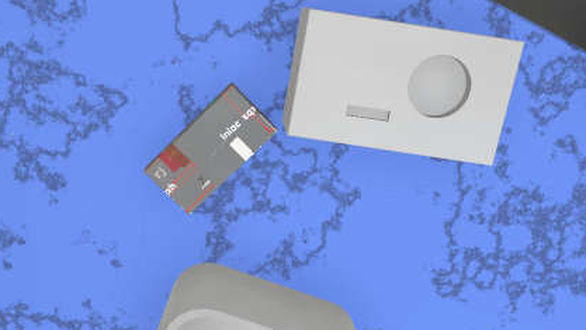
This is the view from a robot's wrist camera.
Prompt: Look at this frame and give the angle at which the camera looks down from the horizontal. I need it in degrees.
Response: 75

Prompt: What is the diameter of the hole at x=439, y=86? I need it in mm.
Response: 35

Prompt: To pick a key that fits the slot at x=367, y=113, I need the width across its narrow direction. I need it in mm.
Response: 6

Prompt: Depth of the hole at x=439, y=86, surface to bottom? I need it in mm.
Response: 9

